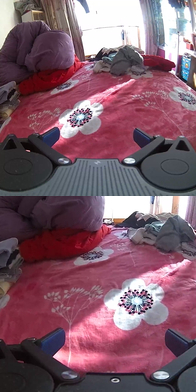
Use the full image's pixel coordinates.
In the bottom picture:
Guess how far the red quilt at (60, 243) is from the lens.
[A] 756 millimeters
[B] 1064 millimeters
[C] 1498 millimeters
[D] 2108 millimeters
[A]
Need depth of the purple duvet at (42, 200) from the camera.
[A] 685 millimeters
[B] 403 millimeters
[A]
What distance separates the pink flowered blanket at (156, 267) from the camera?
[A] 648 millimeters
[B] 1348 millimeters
[A]
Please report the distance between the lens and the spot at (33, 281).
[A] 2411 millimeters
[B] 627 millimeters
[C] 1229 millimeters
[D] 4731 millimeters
[B]
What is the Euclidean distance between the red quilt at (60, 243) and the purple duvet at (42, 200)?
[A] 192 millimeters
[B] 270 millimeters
[B]
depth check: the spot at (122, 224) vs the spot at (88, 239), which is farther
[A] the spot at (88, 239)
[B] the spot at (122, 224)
[B]
